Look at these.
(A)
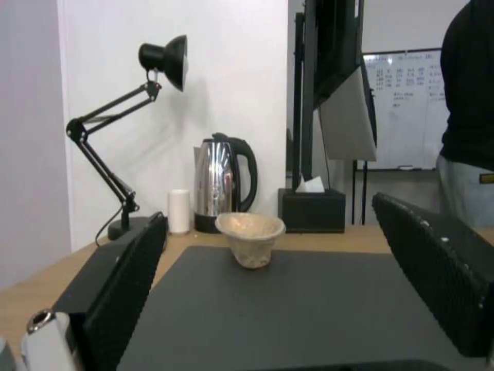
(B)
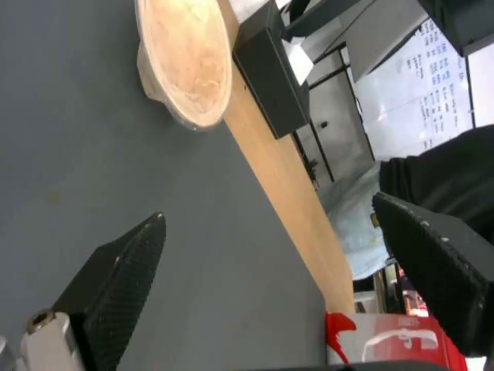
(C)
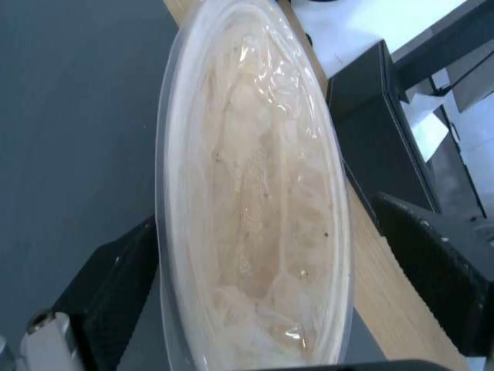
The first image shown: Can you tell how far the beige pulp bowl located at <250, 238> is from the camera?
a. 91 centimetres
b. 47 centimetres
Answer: b. 47 centimetres
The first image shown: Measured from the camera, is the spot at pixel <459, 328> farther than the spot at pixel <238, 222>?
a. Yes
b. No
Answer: b. No
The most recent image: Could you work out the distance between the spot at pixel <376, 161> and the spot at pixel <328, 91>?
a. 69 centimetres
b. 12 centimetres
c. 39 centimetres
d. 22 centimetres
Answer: b. 12 centimetres
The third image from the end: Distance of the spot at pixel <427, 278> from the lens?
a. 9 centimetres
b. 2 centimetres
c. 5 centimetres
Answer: a. 9 centimetres
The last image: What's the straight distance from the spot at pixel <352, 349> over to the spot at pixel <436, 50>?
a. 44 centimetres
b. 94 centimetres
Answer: a. 44 centimetres
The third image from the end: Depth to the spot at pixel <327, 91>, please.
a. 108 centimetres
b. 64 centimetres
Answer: a. 108 centimetres
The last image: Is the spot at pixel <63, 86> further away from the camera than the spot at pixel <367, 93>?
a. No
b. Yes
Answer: a. No
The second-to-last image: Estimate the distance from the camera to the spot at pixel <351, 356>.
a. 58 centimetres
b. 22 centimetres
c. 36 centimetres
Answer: a. 58 centimetres
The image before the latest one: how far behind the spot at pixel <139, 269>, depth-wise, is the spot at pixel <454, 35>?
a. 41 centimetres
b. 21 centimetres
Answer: a. 41 centimetres
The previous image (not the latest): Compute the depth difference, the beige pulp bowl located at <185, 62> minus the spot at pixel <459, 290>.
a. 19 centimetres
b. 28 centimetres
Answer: b. 28 centimetres
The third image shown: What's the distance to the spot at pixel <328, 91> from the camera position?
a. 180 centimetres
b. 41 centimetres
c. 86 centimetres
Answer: b. 41 centimetres
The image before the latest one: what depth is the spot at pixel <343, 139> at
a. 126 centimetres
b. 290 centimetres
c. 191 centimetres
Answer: b. 290 centimetres
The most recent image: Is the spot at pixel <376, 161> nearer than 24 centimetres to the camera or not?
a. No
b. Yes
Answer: a. No
